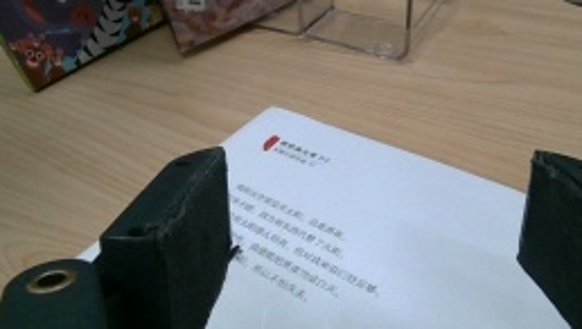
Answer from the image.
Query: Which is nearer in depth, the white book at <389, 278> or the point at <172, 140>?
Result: white book at <389, 278>
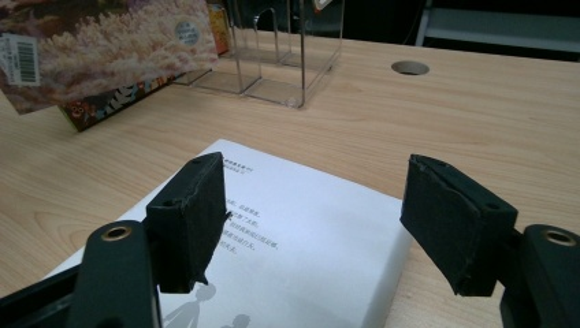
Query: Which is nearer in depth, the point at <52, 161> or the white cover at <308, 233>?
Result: white cover at <308, 233>
